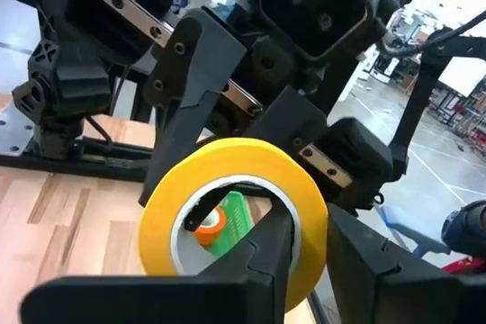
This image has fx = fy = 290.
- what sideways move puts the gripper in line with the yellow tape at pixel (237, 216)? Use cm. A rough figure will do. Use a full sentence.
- Relative to the jaws, the side-to-side position of the yellow tape at pixel (237, 216) is 8 cm to the left.
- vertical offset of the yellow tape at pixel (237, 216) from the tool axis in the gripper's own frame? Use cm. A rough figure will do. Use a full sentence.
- Seen from the wrist camera, the yellow tape at pixel (237, 216) sits off the gripper axis vertically, at 17 cm down.
